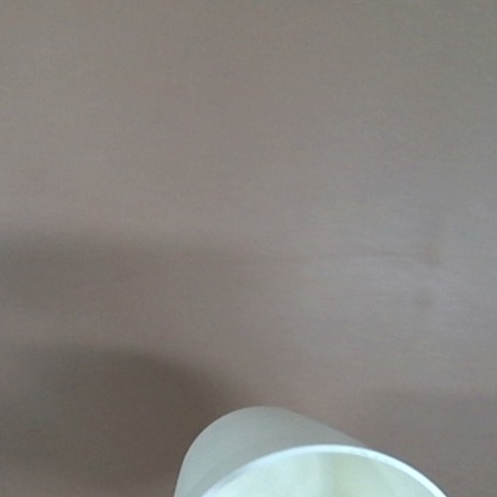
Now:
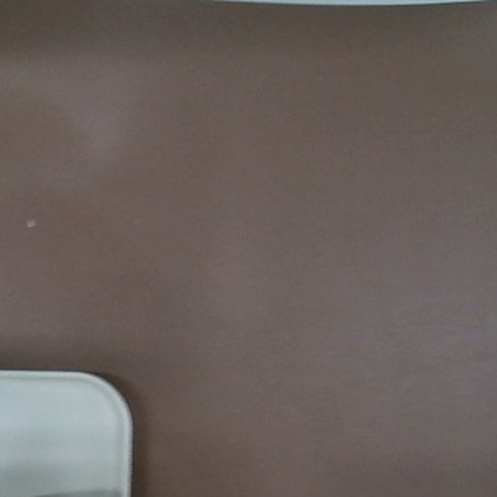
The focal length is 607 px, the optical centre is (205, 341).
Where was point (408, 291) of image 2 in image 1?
[281, 159]
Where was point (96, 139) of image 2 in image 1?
out of view
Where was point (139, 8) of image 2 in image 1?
out of view
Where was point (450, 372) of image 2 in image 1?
[318, 267]
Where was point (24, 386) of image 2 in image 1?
out of view
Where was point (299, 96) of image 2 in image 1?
out of view
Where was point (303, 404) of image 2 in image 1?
[135, 283]
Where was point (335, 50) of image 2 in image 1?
out of view
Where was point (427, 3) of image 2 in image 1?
out of view
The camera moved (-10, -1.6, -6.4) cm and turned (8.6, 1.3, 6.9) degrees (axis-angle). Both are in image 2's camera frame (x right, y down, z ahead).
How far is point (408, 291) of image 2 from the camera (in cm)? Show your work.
Same point in image 1: (281, 159)
Lens distortion: small
Without the rotation = (281, 159) rotated by (-8.6, -1.3, -6.9) degrees = (249, 248)
Parallax in x = 249 - 408 = -159 px
Pixels from centre = 249 - 205 = 44 px
Depth = (focal length * move right - pixels from centre * move ahead) / parallax = (607 * (-10) - 44 * (-6.4)) / (-159) = (-6070 - (-281.6)) / (-159) = -5788.4 / (-159) = 36.4 cm
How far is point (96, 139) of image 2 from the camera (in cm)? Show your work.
Same point in image 1: out of view, so can't triangulate
Estimated depth: about 36.9 cm
